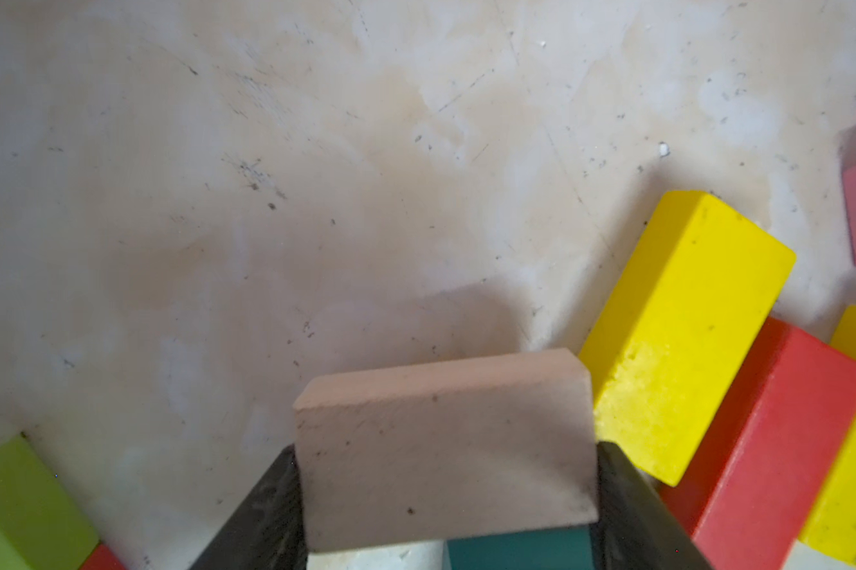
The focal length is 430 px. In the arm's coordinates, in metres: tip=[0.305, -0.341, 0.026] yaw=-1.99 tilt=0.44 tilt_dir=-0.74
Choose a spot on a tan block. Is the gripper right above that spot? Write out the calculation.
Tan block: pixel (446, 425)
Where the gripper would land: (442, 471)
Gap right in the image ≈ -0.001 m
Gap up in the image ≈ 0.017 m
Image right, in the arm's axes = (cos(yaw), sin(yaw)) = (cos(-1.99), sin(-1.99)) = (-0.407, -0.913)
Image up, in the arm's axes = (-sin(yaw), cos(yaw)) = (0.913, -0.407)
Move = gap right × image right + gap up × image up = -0.001 × (-0.407, -0.913) + 0.017 × (0.913, -0.407) = (0.016, -0.006) m
Goal = tip + move = (0.305, -0.341) + (0.016, -0.006) = (0.321, -0.347) m
Length of the move = √(0.016² + (-0.006)²) = 0.017 m
Lined up (within 0.02 m)? 0.017 < 0.02, so yes
